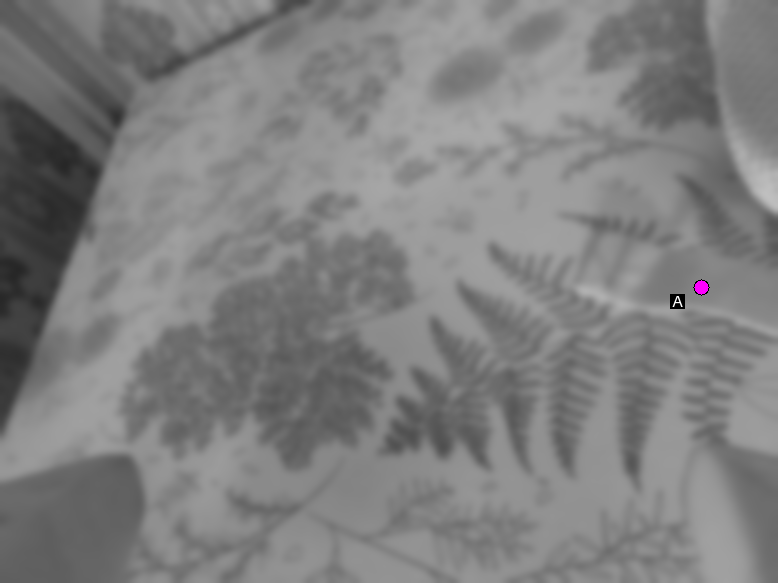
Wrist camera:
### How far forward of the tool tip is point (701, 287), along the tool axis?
About 78 mm.

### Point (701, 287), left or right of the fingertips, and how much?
Right: 90 mm.

